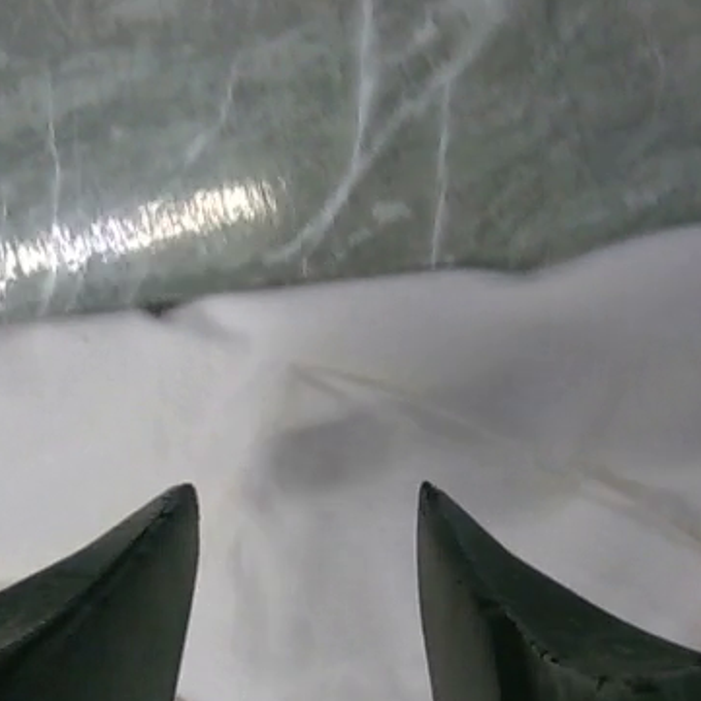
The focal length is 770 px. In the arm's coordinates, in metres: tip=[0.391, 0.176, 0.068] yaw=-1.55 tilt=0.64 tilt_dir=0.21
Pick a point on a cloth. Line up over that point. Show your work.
Cloth: at (686, 418)
Where the gripper would land: (343, 431)
Offset right in the image ≈ 0.087 m
Offset up in the image ≈ 0.006 m
Image right, in the arm's axes = (cos(yaw), sin(yaw)) = (cos(-1.55), sin(-1.55)) = (0.021, -1.000)
Image up, in the arm's axes = (-sin(yaw), cos(yaw)) = (1.000, 0.021)
Move = offset right * image right + offset up * image up = 0.087 * (0.021, -1.000) + 0.006 * (1.000, 0.021) = (0.008, -0.087) m
New position = tip + move = (0.391, 0.176) + (0.008, -0.087) = (0.399, 0.089) m
Distance to move = sqrt(0.008^2 + (-0.087)^2) = 0.087 m
Lined up before the move (within 0.02 m)? 0.087 >= 0.02, so no
